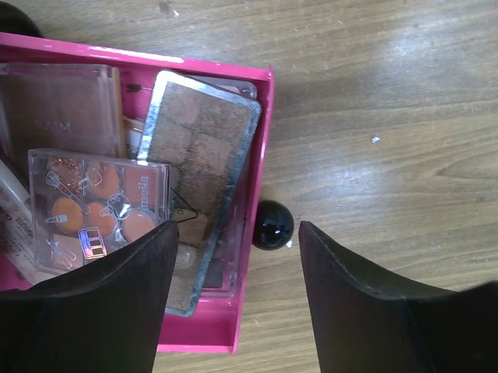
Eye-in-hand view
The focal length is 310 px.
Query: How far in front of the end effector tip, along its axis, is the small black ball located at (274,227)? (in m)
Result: ~0.015 m
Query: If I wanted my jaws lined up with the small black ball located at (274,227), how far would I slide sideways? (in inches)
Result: 0.8 in to the right
